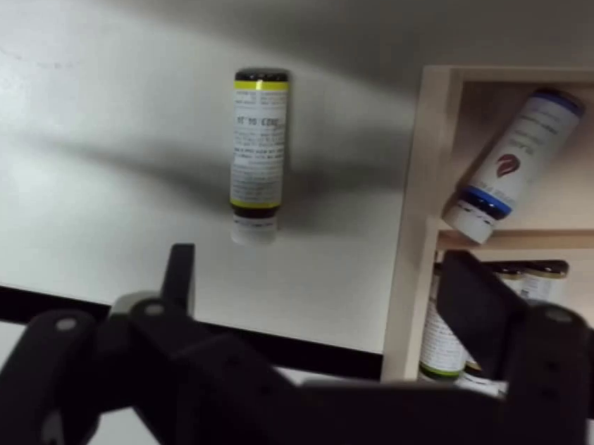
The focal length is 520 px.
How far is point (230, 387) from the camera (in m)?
0.086
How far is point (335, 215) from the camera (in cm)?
26.3
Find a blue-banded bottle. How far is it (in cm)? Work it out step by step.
Pixel: (521, 156)
Edges: (461, 234), (566, 94)
Apparent size = √((566 - 461)² + (234 - 94)²) = 175 px
Actual size ≈ 7.8 cm
Distance = focal length · actual size / apparent size = 520 · 7.8 / 175 = 23.2 cm
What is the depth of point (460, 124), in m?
0.254
